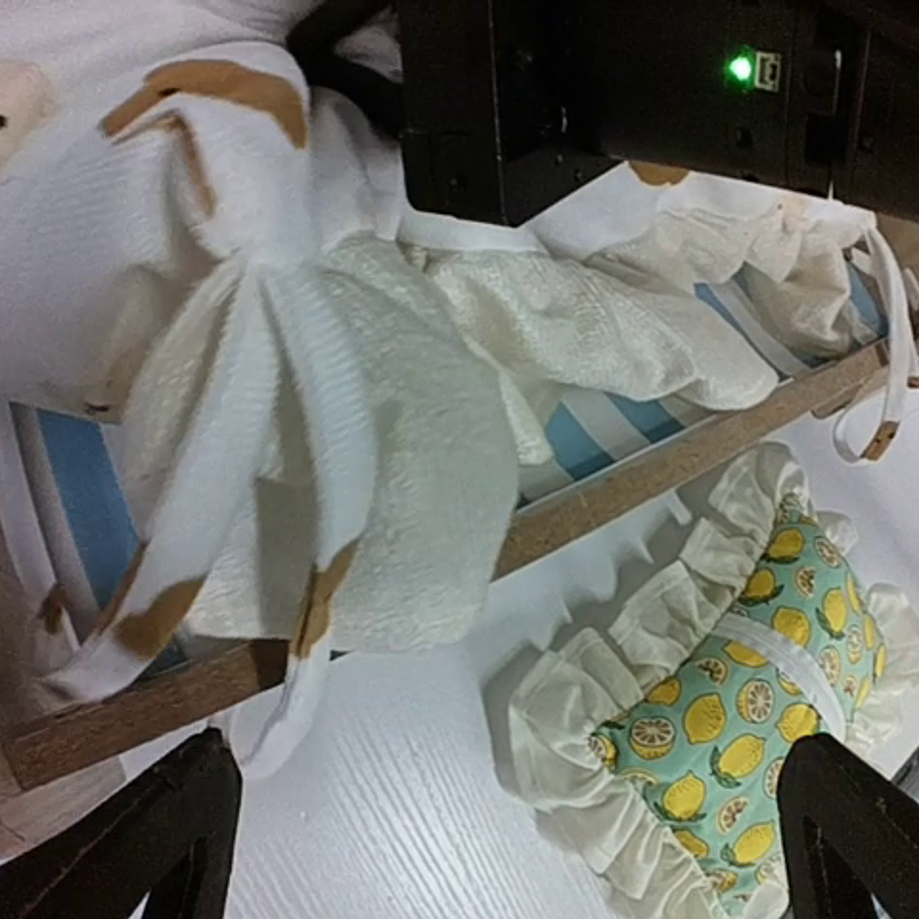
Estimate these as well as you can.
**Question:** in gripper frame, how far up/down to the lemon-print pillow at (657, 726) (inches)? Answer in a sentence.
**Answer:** You'd move 5.3 inches down.

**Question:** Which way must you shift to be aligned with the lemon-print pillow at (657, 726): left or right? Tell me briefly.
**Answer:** Right, as far as I can tell.

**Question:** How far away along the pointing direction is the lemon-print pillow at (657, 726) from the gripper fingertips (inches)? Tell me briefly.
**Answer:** Something like 4.9 inches.

